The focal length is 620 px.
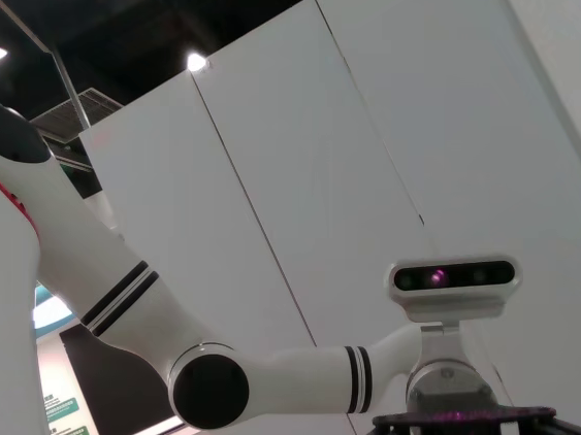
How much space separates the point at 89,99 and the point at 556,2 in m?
3.675

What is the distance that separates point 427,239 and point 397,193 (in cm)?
13.0

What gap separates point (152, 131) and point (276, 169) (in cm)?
34.6

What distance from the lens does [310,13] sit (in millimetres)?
1552

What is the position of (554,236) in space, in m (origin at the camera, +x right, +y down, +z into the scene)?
(0.576, 0.042, 1.364)

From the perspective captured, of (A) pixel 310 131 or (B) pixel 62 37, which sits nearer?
(A) pixel 310 131

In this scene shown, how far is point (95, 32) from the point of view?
4.114 m

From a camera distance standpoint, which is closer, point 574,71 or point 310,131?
point 574,71

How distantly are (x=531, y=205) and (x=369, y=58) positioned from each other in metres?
0.509

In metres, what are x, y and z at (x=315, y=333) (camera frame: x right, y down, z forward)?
(0.061, 0.287, 1.538)

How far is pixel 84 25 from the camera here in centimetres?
400.2

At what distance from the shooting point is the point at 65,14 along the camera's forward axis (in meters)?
3.846

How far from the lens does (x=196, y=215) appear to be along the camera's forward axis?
160.2cm

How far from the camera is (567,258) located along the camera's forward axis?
135.7 cm

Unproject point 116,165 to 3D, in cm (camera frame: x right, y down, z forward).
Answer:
(-45.9, -13.7, 165.7)

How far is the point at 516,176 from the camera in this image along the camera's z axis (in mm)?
1390

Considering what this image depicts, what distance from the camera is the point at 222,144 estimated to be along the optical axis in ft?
5.223

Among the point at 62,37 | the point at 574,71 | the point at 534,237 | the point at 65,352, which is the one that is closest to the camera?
the point at 574,71

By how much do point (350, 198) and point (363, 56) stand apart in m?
0.343

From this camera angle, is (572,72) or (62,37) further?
(62,37)

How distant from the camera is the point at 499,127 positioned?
140.1 centimetres

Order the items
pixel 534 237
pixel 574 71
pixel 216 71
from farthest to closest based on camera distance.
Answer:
pixel 216 71 → pixel 534 237 → pixel 574 71

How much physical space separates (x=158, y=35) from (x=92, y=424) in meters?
2.975
